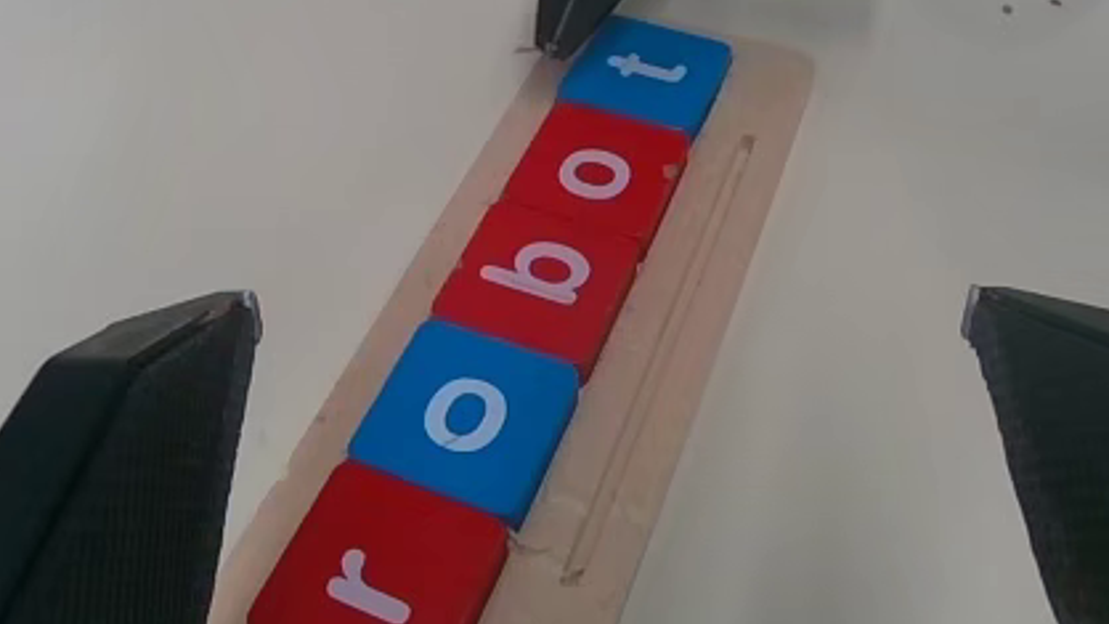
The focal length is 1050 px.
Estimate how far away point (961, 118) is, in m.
0.229
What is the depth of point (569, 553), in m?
0.165
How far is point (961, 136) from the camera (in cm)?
22.5
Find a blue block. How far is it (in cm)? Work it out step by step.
Location: (468, 418)
Opposite edges: (386, 380), (552, 450)
Apparent size = √((552 − 386)² + (450 − 380)²) = 180 px
Physical size ≈ 3.1 cm
Depth = focal length × physical size ÷ apparent size = 1050 × 3.1 ÷ 180 = 18.1 cm
